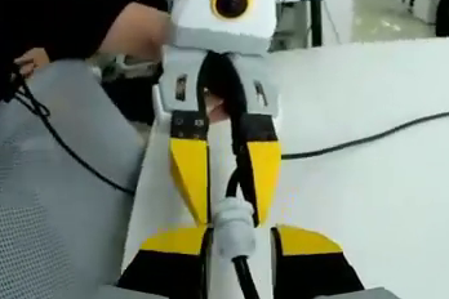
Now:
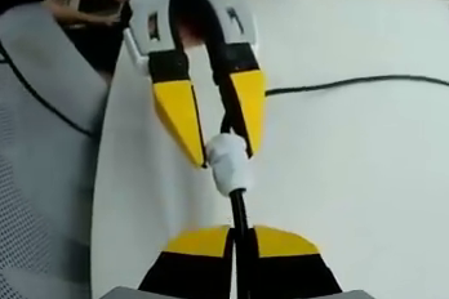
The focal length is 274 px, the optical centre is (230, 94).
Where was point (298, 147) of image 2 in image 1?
[324, 205]
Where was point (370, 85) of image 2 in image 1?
[400, 138]
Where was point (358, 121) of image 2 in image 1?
[385, 176]
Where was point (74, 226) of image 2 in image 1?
[103, 269]
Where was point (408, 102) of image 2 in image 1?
[437, 152]
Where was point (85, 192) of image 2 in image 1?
[117, 240]
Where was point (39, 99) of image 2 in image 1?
[77, 152]
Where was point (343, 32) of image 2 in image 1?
[374, 85]
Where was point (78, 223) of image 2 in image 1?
[107, 267]
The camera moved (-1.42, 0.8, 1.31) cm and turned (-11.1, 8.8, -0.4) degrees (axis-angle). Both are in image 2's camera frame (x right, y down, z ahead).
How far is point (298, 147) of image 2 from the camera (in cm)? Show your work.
Same point in image 1: (324, 205)
Lens distortion: too large to triangulate
Depth by eye ≈ 26.2 cm
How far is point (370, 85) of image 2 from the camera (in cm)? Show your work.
Same point in image 1: (400, 138)
Lens distortion: too large to triangulate
Depth by eye ≈ 33.5 cm
